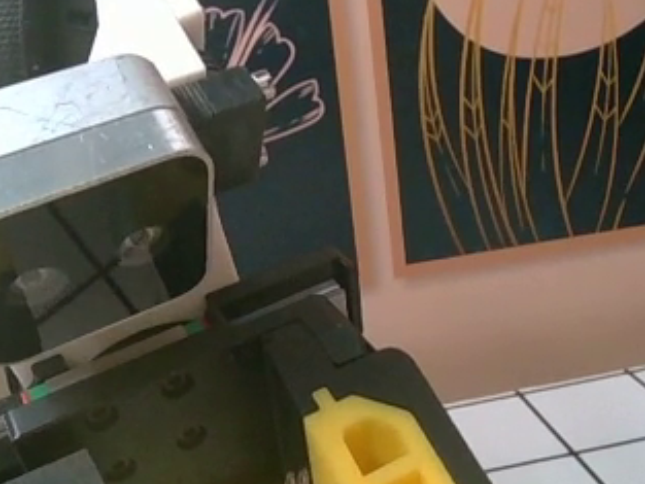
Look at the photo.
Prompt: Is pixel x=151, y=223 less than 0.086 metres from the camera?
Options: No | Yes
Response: No

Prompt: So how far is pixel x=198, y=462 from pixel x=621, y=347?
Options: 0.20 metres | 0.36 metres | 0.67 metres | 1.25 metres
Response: 0.67 metres

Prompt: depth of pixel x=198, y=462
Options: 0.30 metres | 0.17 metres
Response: 0.17 metres

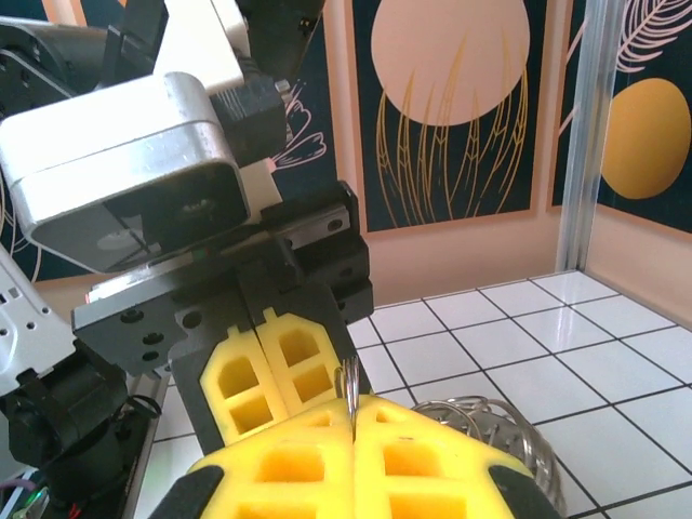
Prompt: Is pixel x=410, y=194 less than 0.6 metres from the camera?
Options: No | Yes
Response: No

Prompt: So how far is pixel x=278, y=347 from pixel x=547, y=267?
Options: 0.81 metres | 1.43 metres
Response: 0.81 metres

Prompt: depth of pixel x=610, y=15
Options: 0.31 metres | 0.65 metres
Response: 0.65 metres

